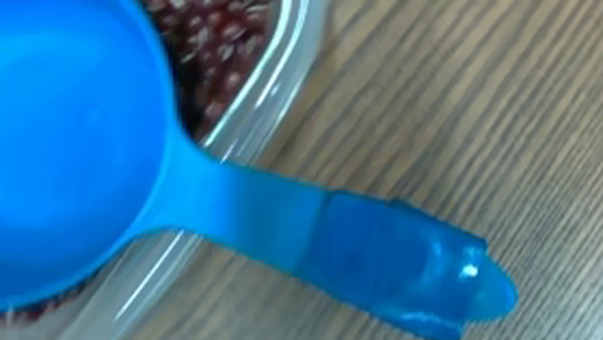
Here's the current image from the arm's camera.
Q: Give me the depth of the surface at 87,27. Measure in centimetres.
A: Roughly 20 centimetres.
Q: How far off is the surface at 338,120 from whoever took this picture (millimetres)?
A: The depth is 244 millimetres.
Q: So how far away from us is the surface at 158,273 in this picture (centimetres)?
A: Around 19 centimetres.
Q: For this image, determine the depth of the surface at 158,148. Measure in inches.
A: Maybe 7 inches.
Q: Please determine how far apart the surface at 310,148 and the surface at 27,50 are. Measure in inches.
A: Roughly 4 inches in a straight line.
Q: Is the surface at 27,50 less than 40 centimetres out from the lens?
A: Yes
